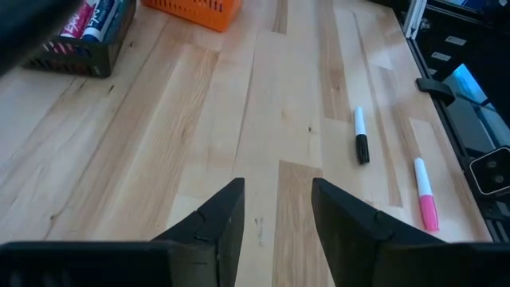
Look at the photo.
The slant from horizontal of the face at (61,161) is 0°.
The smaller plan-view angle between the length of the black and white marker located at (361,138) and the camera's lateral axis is 81°.
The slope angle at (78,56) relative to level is 80°.
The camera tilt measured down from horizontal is 53°.
